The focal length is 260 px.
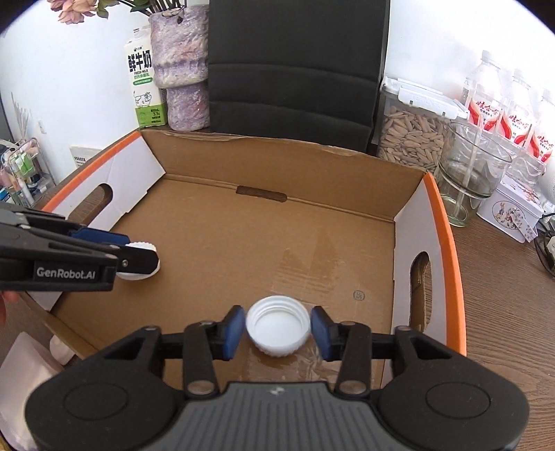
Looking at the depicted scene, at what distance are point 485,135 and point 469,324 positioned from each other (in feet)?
0.878

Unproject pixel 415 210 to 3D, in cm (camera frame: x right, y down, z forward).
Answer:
(12.5, -3.6, 21.2)

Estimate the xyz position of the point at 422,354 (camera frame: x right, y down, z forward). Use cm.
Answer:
(5.0, 3.6, 7.5)

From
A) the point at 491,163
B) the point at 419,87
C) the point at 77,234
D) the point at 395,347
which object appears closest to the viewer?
the point at 395,347

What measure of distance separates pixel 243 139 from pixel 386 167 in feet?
0.470

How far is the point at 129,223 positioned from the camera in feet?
0.836

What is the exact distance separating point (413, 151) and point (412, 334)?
0.301 meters

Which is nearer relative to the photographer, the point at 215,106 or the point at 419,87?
the point at 419,87

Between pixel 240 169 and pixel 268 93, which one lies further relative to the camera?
pixel 268 93

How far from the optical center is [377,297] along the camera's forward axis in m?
0.201

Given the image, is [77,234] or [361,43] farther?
[361,43]

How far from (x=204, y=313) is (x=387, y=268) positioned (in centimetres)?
16.3

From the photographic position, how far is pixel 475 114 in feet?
0.805

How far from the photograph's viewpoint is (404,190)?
22.7cm

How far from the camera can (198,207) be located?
0.272m

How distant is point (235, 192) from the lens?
290 millimetres

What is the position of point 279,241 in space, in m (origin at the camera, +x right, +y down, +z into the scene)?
(0.000, -0.008, 0.242)

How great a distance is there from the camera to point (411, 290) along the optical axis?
17.5 centimetres

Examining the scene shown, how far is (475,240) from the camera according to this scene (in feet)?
0.825

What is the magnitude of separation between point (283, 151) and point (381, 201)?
0.110m

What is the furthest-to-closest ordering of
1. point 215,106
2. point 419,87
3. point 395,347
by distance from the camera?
1. point 215,106
2. point 419,87
3. point 395,347

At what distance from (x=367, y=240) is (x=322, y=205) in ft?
0.209

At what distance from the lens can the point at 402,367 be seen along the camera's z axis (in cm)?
6.7
